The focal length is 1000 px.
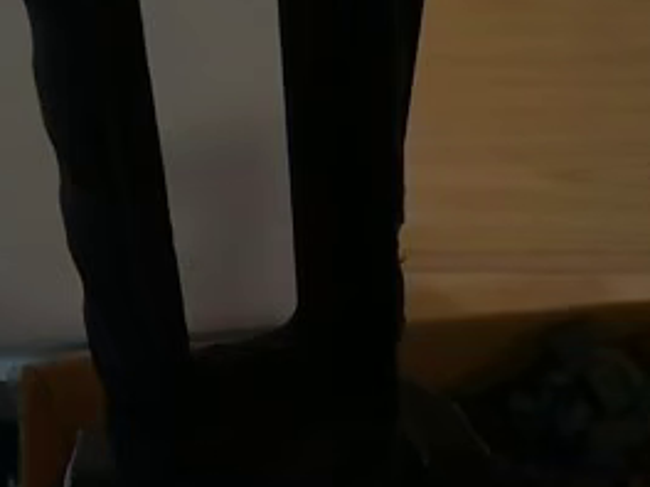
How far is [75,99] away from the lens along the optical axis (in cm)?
6.3

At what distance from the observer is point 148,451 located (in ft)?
0.234

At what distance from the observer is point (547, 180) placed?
35.89 inches

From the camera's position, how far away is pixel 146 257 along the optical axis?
0.216ft

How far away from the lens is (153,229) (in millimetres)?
66

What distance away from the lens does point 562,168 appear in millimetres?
917

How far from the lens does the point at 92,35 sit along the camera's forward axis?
6.3 cm

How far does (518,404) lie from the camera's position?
2.195ft

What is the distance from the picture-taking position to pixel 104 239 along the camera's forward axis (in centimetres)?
6.5

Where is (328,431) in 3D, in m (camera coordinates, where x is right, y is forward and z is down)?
(0.000, 0.073, 0.014)

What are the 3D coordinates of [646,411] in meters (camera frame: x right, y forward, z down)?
(0.192, 0.644, 0.103)

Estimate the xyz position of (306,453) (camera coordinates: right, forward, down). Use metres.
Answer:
(-0.002, 0.072, 0.015)
